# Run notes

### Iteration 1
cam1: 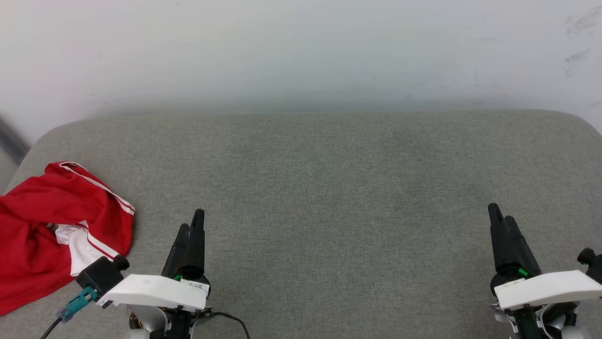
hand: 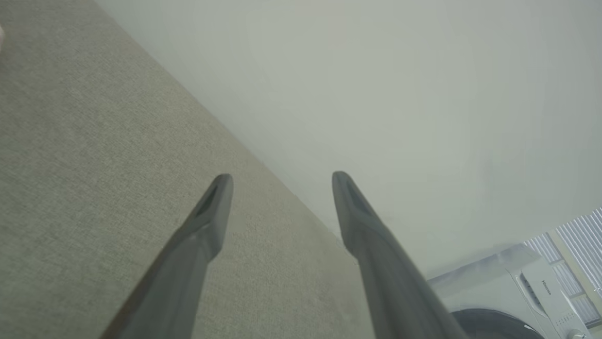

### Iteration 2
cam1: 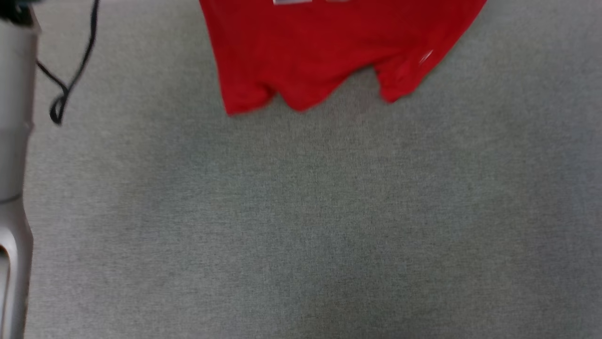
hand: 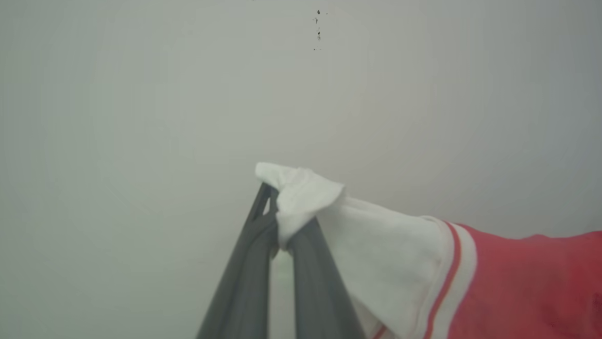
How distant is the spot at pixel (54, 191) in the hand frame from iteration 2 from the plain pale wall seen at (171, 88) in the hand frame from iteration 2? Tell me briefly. Straight line: 9.0 in.
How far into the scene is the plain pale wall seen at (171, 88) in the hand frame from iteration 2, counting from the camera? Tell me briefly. Approximately 14.4 in.
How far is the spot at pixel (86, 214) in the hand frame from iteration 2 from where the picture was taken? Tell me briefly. Depth: 14.2 in.
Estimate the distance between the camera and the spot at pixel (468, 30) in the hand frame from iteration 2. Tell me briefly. Close to 16.4 in.
